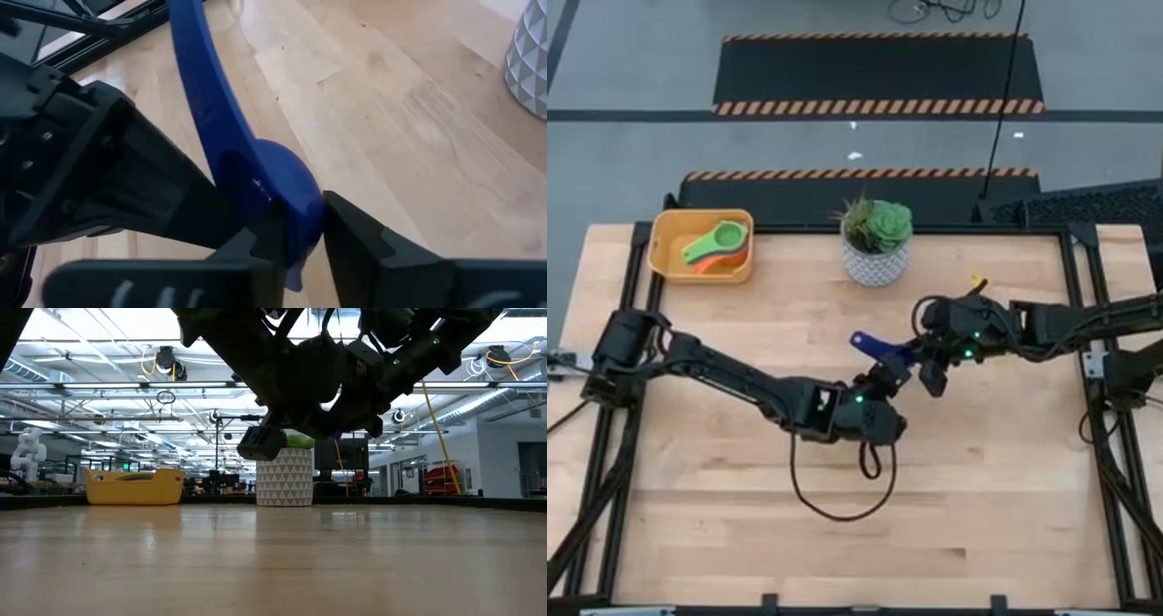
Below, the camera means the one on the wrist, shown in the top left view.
1. What lateral offset do the fingertips have to make up to be aligned with the handle at x=196, y=77 (cm)?
Left: 3.7 centimeters.
